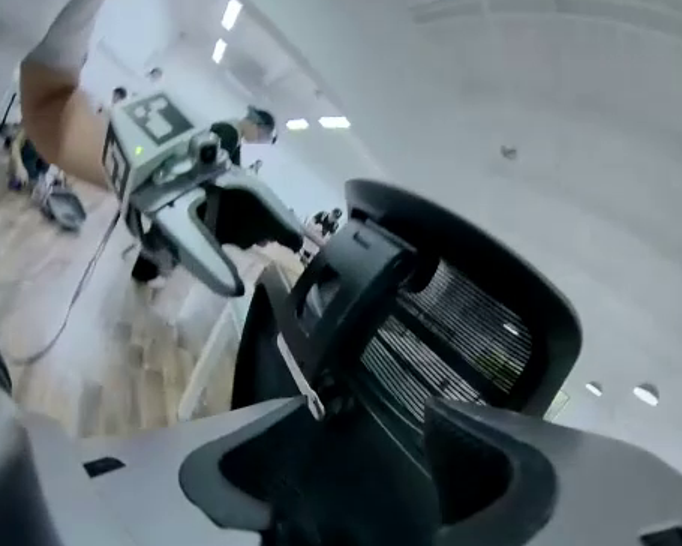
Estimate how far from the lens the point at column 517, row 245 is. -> 3.91 m.
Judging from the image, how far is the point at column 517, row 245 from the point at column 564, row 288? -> Roughly 1.34 m.
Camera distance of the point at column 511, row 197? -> The point at column 511, row 197 sits about 3.30 m away.
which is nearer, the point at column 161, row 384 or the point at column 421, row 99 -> Pretty sure it's the point at column 161, row 384.
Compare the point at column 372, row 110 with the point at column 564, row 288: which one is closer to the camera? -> That's the point at column 372, row 110.
